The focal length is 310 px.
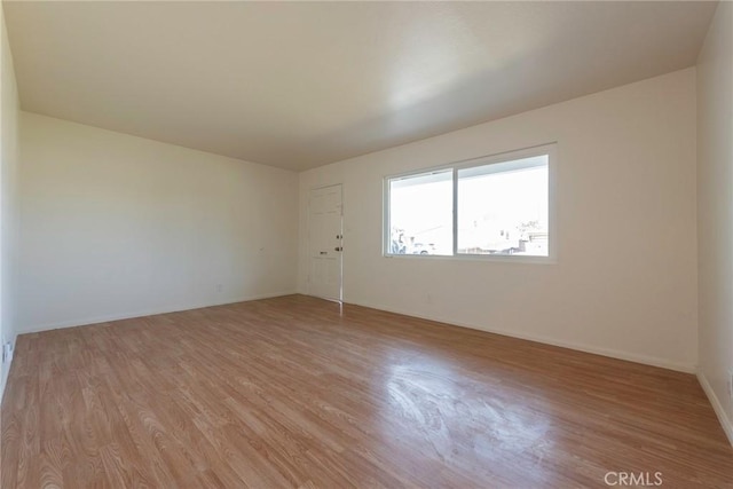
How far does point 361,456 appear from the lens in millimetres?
1567

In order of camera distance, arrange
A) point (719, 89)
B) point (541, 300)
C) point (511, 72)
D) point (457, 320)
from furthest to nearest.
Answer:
point (457, 320) → point (541, 300) → point (511, 72) → point (719, 89)

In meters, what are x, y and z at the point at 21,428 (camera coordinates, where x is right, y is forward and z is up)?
(-1.97, 1.77, -1.05)

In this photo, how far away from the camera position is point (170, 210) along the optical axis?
4711 millimetres

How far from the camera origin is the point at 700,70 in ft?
7.80

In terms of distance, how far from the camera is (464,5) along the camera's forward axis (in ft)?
6.18

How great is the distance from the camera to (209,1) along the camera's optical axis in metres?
1.86

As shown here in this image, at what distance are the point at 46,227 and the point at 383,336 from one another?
4217mm

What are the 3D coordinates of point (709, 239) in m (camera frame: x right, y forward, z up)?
(2.40, 2.17, 0.03)

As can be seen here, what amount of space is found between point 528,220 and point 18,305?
5.81 metres

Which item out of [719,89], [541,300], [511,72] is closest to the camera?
[719,89]

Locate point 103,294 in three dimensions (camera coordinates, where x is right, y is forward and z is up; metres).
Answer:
(-3.49, 4.12, -0.67)

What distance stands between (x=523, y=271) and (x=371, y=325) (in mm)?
1922

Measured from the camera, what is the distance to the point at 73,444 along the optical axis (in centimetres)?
166

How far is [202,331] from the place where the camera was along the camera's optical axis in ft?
12.2

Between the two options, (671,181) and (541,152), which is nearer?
(671,181)

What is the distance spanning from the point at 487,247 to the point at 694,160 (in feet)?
6.21

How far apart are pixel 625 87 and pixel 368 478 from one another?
3688mm

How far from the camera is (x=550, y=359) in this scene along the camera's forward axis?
2855 millimetres

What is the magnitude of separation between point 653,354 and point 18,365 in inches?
215

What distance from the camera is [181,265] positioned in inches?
190

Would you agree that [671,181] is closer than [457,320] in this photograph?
Yes
